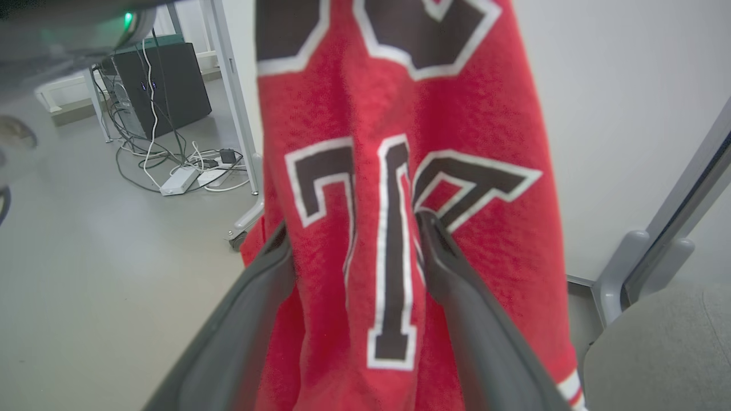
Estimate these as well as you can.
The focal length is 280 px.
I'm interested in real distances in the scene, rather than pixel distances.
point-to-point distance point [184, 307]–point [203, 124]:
1373 mm
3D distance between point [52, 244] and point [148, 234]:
324 mm
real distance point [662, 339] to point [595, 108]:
356 mm
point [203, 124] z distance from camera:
1695 mm
